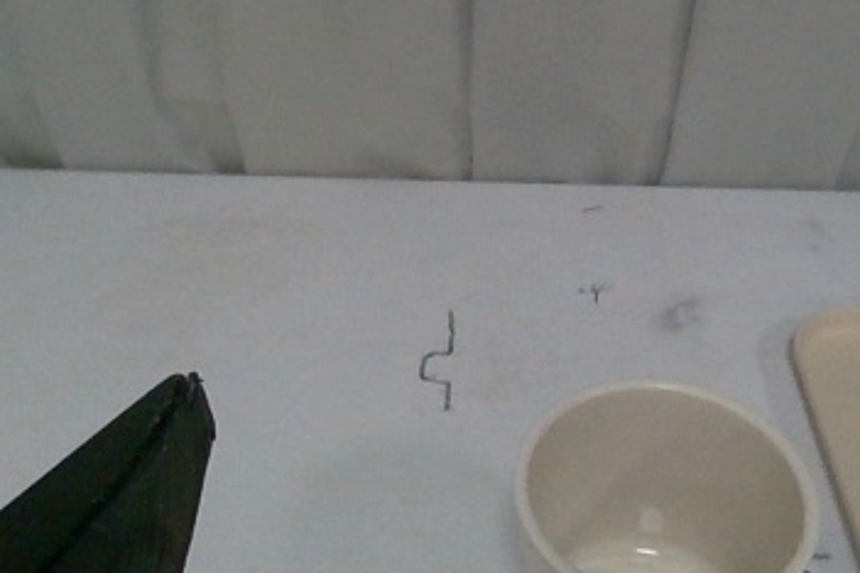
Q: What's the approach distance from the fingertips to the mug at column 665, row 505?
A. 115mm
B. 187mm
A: B
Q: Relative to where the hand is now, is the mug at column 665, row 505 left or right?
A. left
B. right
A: B
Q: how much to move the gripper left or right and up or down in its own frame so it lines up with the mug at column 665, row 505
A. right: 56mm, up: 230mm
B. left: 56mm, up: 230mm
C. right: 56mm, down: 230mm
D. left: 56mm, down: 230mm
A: C
